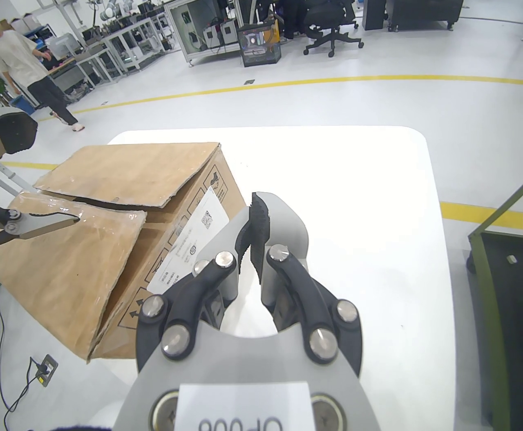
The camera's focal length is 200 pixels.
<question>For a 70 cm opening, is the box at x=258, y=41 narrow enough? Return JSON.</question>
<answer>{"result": true}</answer>
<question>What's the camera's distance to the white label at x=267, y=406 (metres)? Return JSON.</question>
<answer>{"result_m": 0.044}</answer>
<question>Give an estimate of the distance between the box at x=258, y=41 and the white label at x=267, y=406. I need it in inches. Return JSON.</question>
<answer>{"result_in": 120.0}</answer>
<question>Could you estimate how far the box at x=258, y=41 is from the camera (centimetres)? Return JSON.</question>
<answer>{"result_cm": 227.8}</answer>
